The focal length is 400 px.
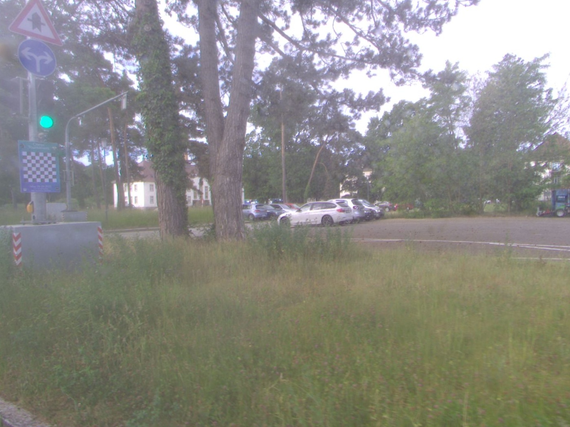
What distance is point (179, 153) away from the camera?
9.94 m

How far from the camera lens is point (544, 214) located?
24387 mm

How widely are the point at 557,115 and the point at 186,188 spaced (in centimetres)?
2468

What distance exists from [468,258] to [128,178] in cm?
6194

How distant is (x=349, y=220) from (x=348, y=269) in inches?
645

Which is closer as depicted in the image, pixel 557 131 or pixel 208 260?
pixel 208 260

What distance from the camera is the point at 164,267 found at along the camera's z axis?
6.04 meters

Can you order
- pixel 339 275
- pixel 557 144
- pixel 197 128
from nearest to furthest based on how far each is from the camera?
pixel 339 275, pixel 557 144, pixel 197 128

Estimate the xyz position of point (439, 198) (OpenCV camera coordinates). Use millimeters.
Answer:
(11416, -1083, 28982)

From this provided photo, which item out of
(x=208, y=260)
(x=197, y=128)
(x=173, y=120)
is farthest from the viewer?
(x=197, y=128)

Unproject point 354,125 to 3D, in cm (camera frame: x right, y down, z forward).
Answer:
(267, -326, 1524)

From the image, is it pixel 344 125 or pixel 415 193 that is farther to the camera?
pixel 415 193

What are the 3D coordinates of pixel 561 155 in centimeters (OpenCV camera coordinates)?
(1766, -356, 2468)

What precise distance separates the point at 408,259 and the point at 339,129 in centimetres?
929

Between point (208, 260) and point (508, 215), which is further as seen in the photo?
point (508, 215)

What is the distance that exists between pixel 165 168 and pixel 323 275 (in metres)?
5.50

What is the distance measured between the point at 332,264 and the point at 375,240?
5.54 metres

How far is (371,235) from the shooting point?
44.8ft

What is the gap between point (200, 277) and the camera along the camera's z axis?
6.33m

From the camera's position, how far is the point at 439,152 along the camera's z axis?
94.4 feet

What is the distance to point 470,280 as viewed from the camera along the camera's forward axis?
17.4ft

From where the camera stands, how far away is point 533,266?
640cm

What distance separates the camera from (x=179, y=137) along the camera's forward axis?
10.0 meters
